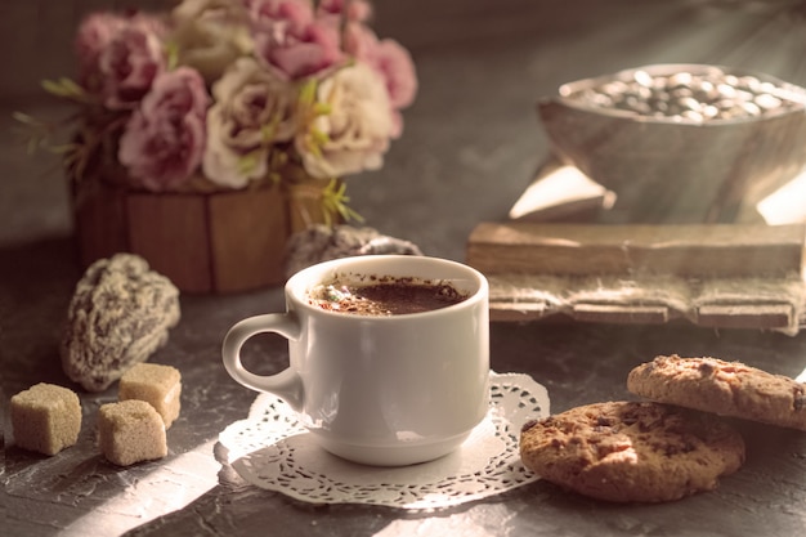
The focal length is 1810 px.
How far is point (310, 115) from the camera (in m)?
0.745
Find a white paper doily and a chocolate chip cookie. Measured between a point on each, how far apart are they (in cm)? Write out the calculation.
White paper doily: at (404, 486), depth ≈ 58.4 cm
Chocolate chip cookie: at (631, 451), depth ≈ 57.1 cm
Gap across the image ≈ 7.2 cm
Depth gap = 58.4 − 57.1 = 1.3 cm
Distance = √(gap across the image² + depth gap²) = √(7.2² + 1.3²) = 7.3 cm
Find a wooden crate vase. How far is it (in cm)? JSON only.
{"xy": [196, 232], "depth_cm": 76.9}
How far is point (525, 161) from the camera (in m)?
0.968
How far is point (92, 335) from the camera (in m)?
0.668
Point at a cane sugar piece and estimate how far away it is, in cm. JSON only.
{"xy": [45, 417], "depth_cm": 61.3}
